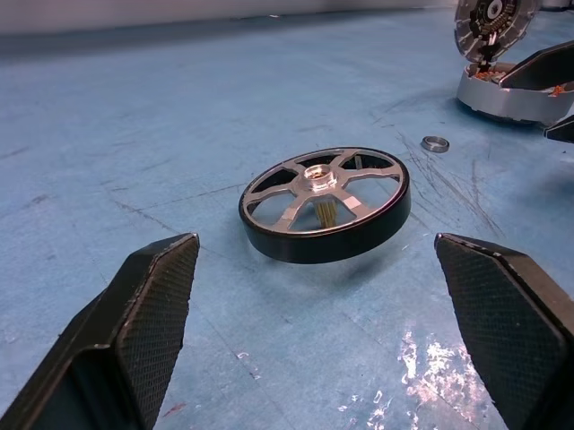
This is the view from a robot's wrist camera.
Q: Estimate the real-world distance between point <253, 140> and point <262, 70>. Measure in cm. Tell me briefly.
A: approx 16.5 centimetres
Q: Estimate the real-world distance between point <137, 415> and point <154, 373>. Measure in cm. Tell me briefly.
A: approx 0.8 centimetres
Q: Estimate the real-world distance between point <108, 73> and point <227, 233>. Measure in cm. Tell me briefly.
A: approx 28.3 centimetres
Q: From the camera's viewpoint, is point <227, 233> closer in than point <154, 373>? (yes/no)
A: No.
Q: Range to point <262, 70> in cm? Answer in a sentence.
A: The depth is 38.7 centimetres.
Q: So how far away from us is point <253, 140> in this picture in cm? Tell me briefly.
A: About 26.0 centimetres from the camera.
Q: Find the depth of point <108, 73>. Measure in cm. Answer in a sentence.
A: It's about 35.9 centimetres away.
